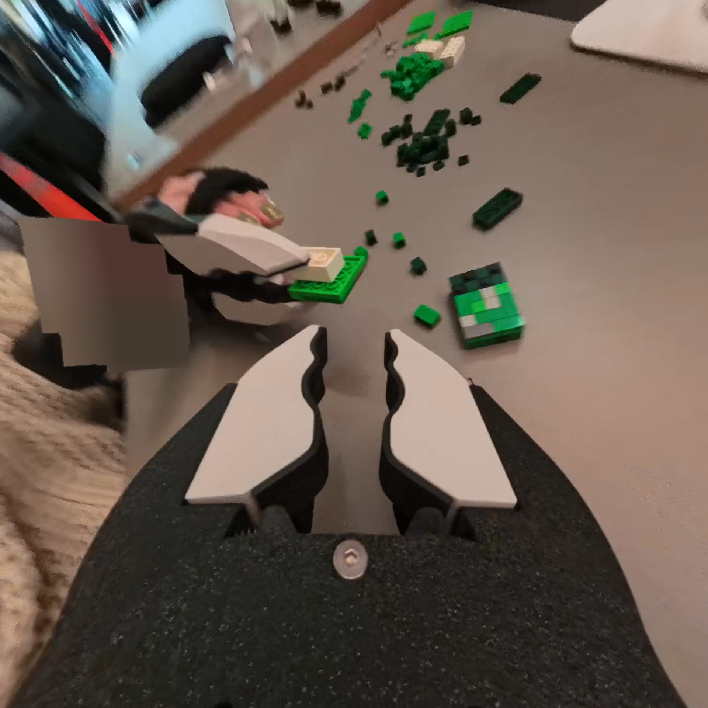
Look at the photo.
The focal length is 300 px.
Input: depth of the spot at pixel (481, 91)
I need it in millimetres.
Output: About 291mm.
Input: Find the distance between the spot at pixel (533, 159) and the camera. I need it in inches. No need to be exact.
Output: About 9in.
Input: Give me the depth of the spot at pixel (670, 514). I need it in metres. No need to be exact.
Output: About 0.13m.
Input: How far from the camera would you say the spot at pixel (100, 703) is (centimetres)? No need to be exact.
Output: About 4cm.
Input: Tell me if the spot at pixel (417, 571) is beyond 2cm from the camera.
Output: Yep.
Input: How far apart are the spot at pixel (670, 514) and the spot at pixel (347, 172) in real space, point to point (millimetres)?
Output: About 354mm.
